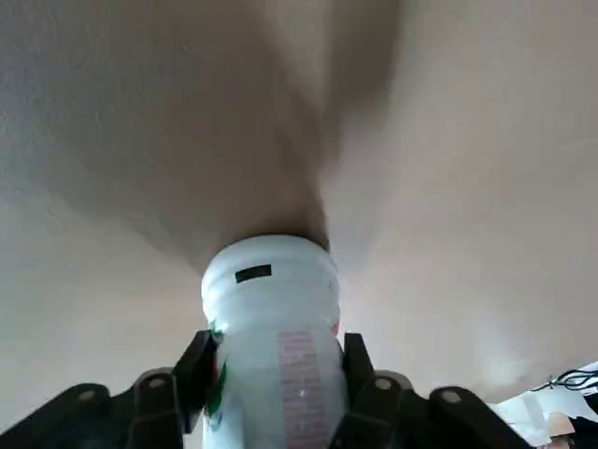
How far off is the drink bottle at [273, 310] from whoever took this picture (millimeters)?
136 mm
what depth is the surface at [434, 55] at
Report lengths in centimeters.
9.5 cm
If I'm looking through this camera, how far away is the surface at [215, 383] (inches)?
5.1 in
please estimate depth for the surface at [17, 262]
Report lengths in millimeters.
141 mm
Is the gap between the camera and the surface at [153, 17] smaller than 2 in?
Nope
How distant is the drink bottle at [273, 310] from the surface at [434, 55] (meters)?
0.097 m
